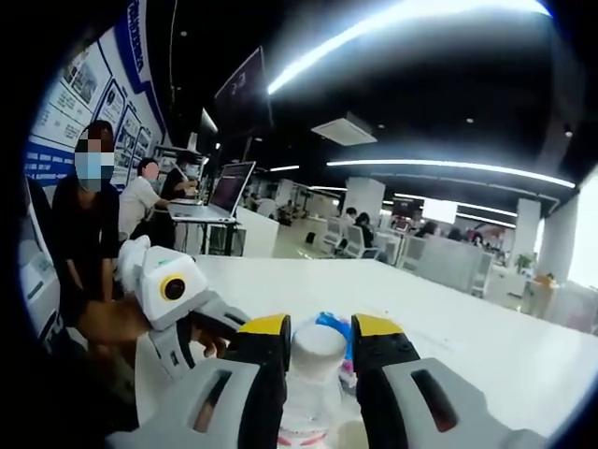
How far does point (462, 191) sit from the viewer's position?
4.180 meters

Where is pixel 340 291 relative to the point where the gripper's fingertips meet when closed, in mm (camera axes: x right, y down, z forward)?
(64, 158, 506)

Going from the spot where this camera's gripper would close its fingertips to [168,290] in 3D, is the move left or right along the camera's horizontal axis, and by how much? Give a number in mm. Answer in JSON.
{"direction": "left", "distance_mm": 143}

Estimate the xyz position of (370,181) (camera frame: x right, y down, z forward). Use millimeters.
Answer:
(1382, -1200, 5017)

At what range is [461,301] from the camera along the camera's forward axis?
0.653 m

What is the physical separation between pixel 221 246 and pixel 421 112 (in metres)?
3.332

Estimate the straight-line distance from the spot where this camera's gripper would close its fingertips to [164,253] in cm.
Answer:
15.8

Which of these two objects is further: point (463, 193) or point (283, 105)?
point (463, 193)

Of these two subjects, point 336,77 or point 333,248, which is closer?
point 336,77

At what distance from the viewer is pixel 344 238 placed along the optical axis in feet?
11.545

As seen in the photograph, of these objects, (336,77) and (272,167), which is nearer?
(336,77)

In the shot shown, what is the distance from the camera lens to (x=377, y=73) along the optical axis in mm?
1880

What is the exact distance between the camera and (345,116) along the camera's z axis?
288.3cm

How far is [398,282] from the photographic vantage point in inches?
33.29

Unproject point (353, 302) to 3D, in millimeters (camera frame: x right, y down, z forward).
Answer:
(107, 226, 560)

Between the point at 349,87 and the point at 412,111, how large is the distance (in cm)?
104.1

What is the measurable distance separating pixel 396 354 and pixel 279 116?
14.034ft

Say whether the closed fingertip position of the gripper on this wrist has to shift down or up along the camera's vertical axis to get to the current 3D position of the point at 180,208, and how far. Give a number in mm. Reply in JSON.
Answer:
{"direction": "up", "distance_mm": 142}

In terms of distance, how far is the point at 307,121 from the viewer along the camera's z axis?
361.5cm

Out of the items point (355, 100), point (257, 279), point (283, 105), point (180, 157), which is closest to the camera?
point (257, 279)

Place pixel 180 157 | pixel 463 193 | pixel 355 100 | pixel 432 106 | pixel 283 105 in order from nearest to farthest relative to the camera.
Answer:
pixel 432 106
pixel 355 100
pixel 283 105
pixel 180 157
pixel 463 193

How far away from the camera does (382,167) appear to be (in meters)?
4.808

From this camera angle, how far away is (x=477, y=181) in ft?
12.189

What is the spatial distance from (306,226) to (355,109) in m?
3.058

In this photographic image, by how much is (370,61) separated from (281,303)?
259.7 centimetres

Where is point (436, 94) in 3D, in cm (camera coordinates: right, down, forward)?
(157.8, -177.4, 183.2)

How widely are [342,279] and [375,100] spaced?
286.0 cm
